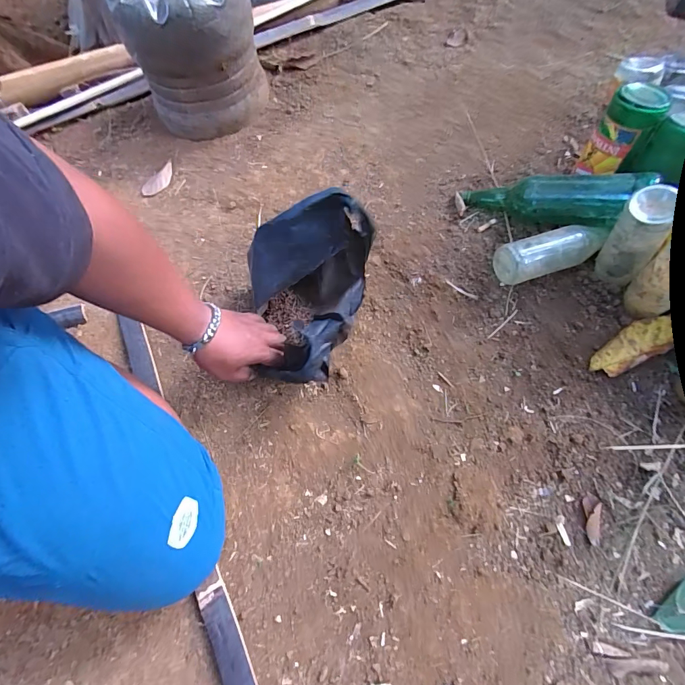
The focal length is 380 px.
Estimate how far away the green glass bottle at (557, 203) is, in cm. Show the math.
Endpoints: (458, 193), (642, 188)
Real span ≈ 29.4 cm
Span in the image = √((642 - 458)² + (193 - 188)²) = 184 px
Depth = focal length × real span / span in the image = 380 × 29.4 / 184 = 60.7 cm
